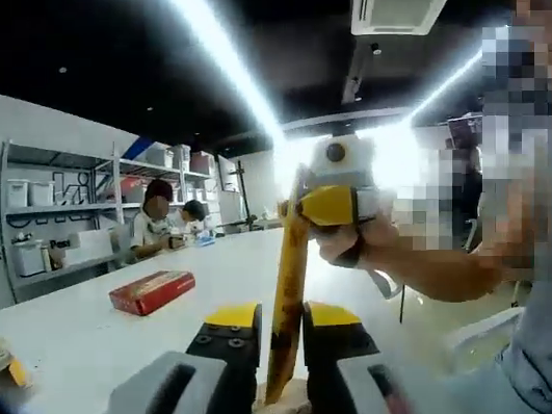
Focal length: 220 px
Query: Given the red box located at 151,291 and the long yellow coffee pouch located at 287,293, return the one closer to the camera. Answer in JSON.
Result: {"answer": "long yellow coffee pouch"}
Query: Which one is more distant from the lens: the surface at 182,336 or the surface at 445,75? Answer in JSON.
Result: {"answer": "surface at 445,75"}
Query: I'm checking: the surface at 150,170 further than 200cm from the camera? Answer in JSON.
Result: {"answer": true}
Query: What's the distance from my viewpoint to the surface at 208,162 (cm)? Answer in JSON.
Result: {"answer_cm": 474.7}
Query: Depth of the surface at 192,286 from the viewer (cm)? Answer in JSON.
Result: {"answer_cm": 61.4}
Query: At what distance from the camera does the surface at 285,211 appear (cm)? Answer in JSON.
Result: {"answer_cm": 13.0}
Query: distance camera the surface at 379,250
(Unit: cm) Answer in JSON.
Result: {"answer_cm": 22.4}
